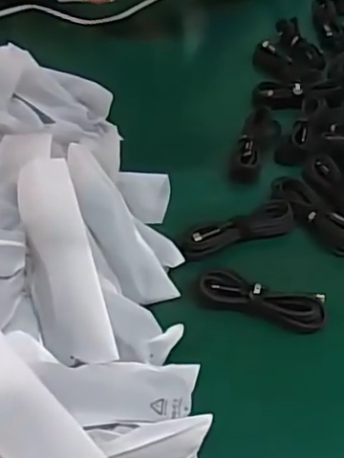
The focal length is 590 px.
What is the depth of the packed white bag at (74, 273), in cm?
44.3
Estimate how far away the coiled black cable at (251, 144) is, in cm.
66.3
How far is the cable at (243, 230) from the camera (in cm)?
56.3
